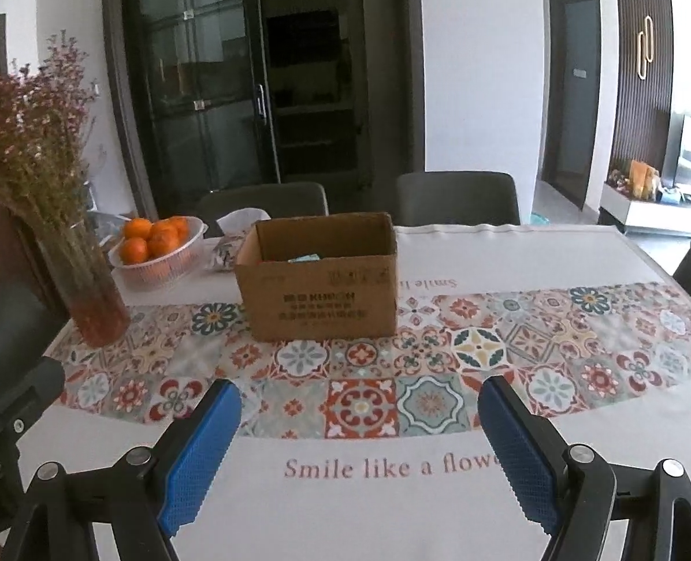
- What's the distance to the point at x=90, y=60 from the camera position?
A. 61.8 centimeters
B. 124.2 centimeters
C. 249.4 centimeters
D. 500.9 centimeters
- B
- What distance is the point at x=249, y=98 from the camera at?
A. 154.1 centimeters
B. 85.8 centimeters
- A
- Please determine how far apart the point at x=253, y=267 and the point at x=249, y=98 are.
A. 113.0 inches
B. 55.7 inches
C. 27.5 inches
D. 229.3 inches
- B
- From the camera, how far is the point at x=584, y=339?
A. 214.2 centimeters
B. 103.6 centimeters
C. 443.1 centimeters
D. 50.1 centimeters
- D
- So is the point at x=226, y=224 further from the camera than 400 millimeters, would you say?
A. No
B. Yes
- B
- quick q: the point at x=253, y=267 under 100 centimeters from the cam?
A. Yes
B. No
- A
